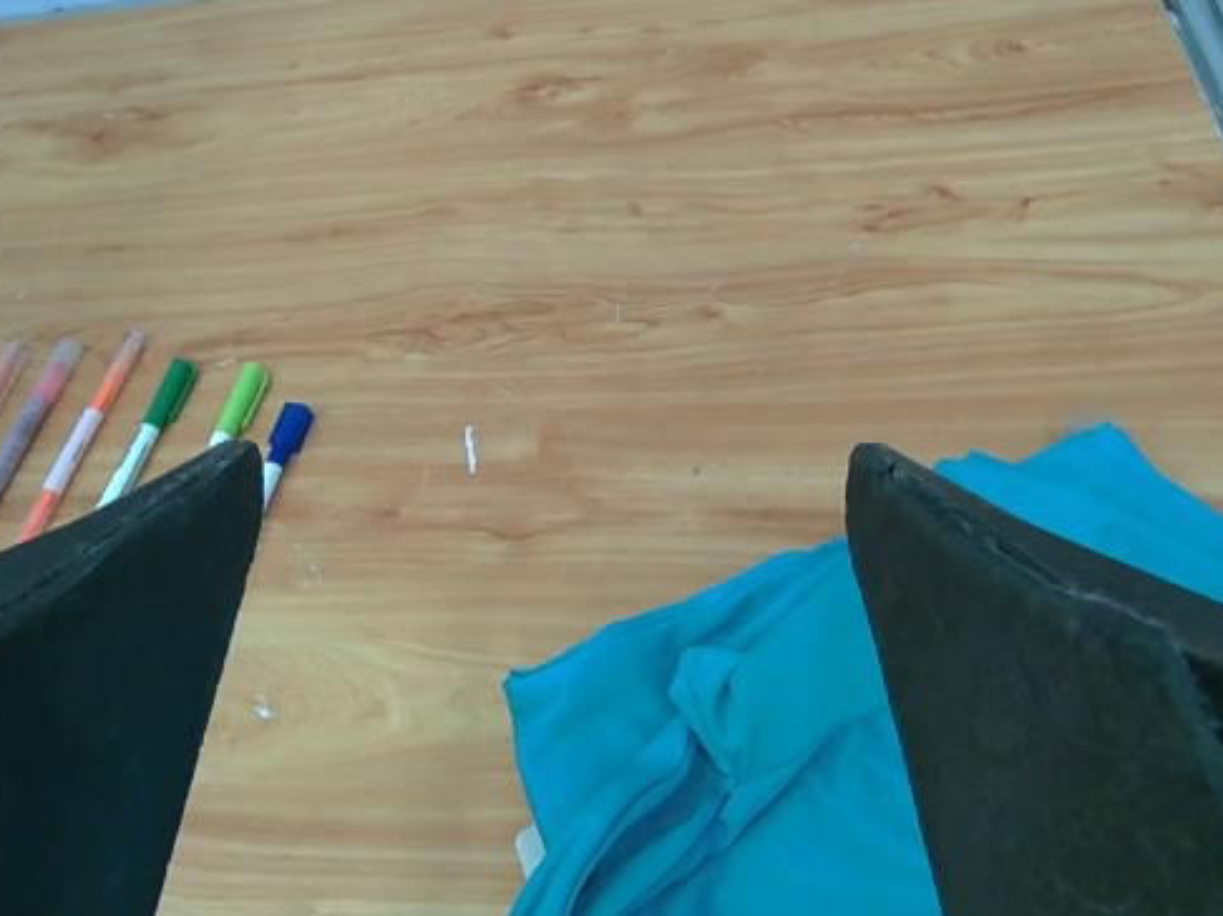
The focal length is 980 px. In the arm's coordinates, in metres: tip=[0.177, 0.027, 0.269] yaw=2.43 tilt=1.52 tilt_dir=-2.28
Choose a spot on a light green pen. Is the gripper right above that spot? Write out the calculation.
Light green pen: at (245, 398)
Where the gripper would land: (659, 799)
Error right in the image ~ -0.202 m
Error up in the image ~ 0.206 m
Image right, in the arm's axes = (cos(yaw), sin(yaw)) = (cos(2.43), sin(2.43)) = (-0.757, 0.653)
Image up, in the arm's axes = (-sin(yaw), cos(yaw)) = (-0.653, -0.757)
Move = error right * image right + error up * image up = -0.202 * (-0.757, 0.653) + 0.206 * (-0.653, -0.757) = (0.018, -0.288) m
New position = tip + move = (0.177, 0.027) + (0.018, -0.288) = (0.195, -0.261) m
Distance to move = sqrt(0.018**2 + (-0.288)**2) = 0.289 m
Lined up (within 0.02 m)? 0.289 >= 0.02, so no
